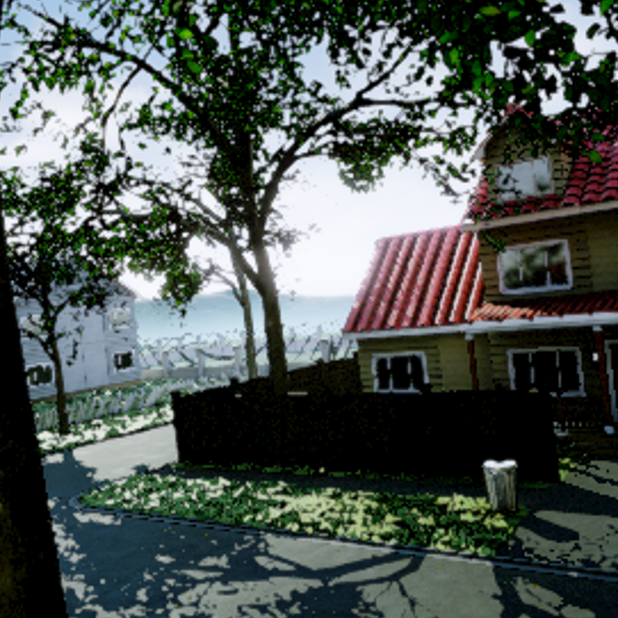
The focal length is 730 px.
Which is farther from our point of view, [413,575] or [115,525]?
[115,525]

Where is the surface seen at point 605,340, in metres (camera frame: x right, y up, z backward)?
(7.92, -0.87, -20.75)

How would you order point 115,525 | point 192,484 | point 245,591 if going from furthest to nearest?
point 192,484 → point 115,525 → point 245,591

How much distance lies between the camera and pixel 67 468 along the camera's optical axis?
24007 mm

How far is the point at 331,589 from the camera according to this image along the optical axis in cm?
1198

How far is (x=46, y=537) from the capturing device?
5807mm

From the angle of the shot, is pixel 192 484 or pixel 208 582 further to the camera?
pixel 192 484

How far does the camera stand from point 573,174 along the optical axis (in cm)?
2154

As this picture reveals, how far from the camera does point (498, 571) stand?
12317 millimetres

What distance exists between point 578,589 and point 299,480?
903 cm

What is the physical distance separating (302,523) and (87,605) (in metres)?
5.07

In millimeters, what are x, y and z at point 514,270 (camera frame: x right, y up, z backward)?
(5859, 1127, -22017)

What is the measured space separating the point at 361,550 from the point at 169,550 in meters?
3.87

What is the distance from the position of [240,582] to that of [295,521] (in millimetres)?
3463

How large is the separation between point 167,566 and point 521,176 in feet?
48.3

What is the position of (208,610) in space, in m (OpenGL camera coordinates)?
(-1.64, -4.76, -11.47)

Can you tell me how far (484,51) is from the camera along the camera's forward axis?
685 cm

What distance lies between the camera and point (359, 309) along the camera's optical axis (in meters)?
26.0

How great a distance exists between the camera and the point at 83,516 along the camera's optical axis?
58.1 feet

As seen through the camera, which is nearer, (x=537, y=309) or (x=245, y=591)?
(x=245, y=591)

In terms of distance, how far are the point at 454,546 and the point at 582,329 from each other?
31.6ft

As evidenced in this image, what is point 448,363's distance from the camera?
2420 centimetres

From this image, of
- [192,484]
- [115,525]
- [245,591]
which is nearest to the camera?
[245,591]
